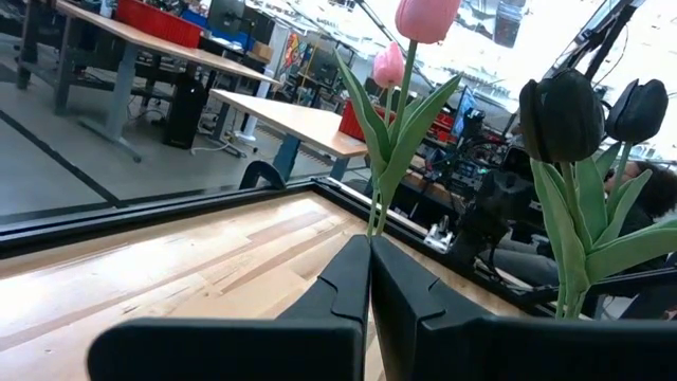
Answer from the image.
### Work out how far the point at (105, 61) is from the camera's viewpoint. (in m) Number only.
2.78

### How far away from the viewer does the point at (445, 245) sit (m)? Number only.
0.75

### The point at (20, 32) — depth (m)? Number only.
2.87

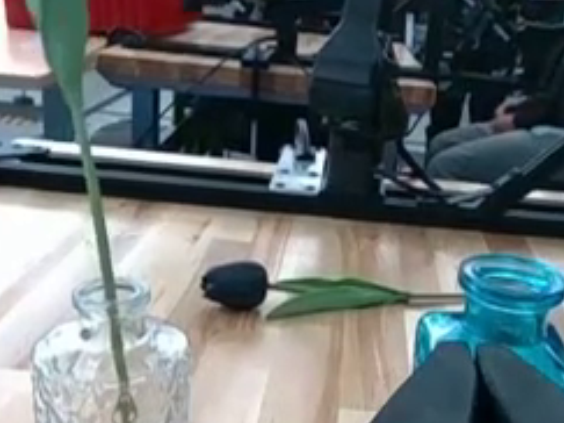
### Work out how far the point at (124, 66) is from the camera's viewpoint. (in m) Number only.
1.78

### How far away from the viewer does the point at (84, 375) sit (m)? Number only.
0.30

### The point at (319, 291) — depth (m)? Number only.
0.58

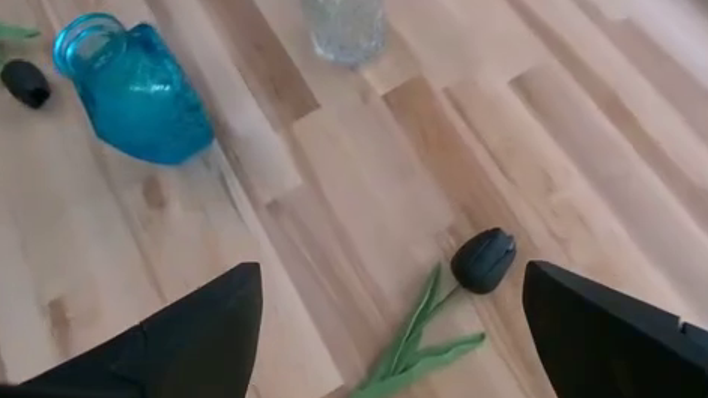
### Work out how far the point at (678, 337) is from the camera's viewpoint. (in m) Number only.
0.07

### How far away from the viewer does the point at (98, 367) sit (m)? Number only.
0.06

### The point at (439, 15) — depth (m)? Number only.
0.41

